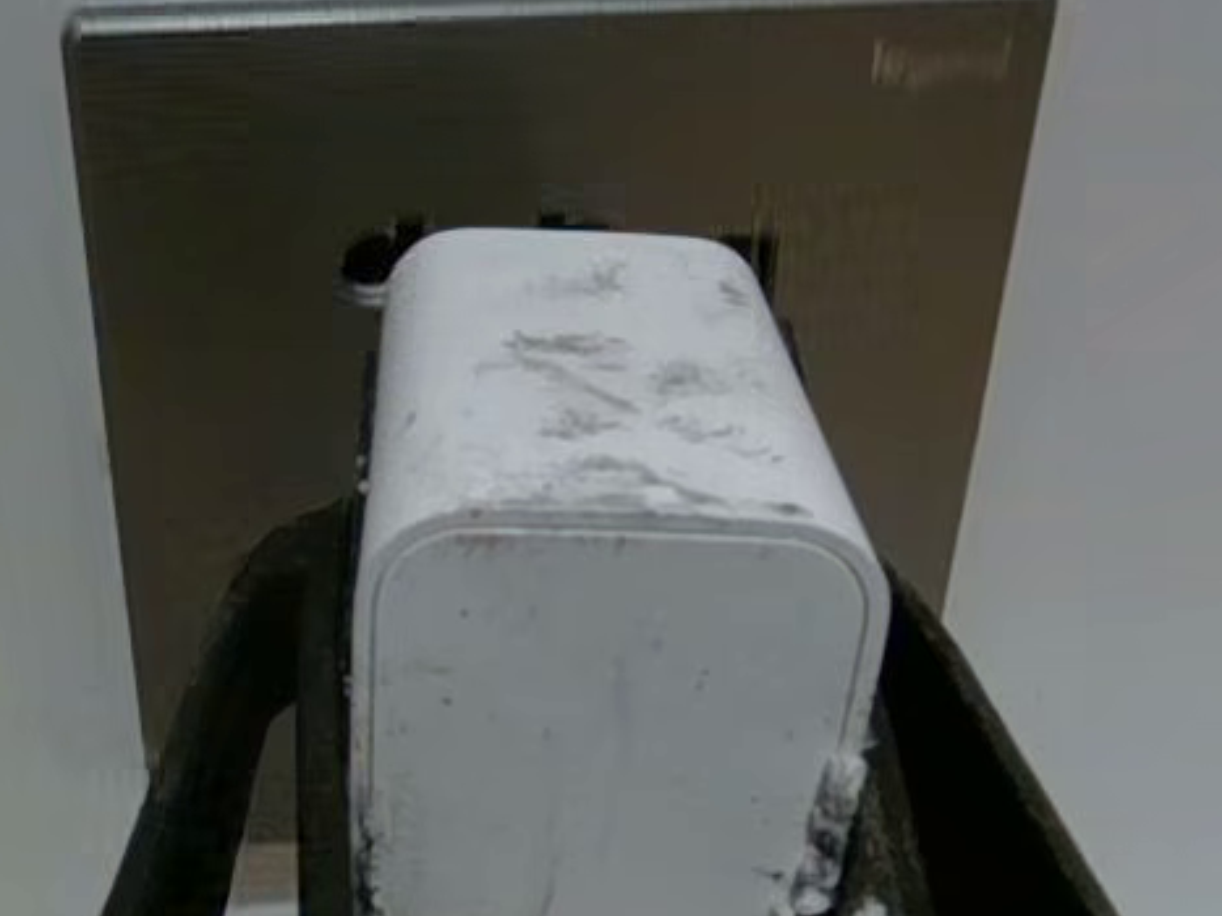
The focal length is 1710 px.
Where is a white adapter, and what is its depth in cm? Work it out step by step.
Position in the image: (603, 781)
Edge pixels: (350, 719), (864, 752)
Size in pixels = √((864 - 350)² + (752 - 719)²) = 515 px
True size ≈ 3.1 cm
Distance from the camera = focal length × true size / size in pixels = 1710 × 3.1 / 515 = 10.3 cm
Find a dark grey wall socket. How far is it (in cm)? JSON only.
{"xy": [205, 231], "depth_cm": 15.6}
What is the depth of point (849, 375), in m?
0.173
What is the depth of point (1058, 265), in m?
0.176
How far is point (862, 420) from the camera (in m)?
0.176
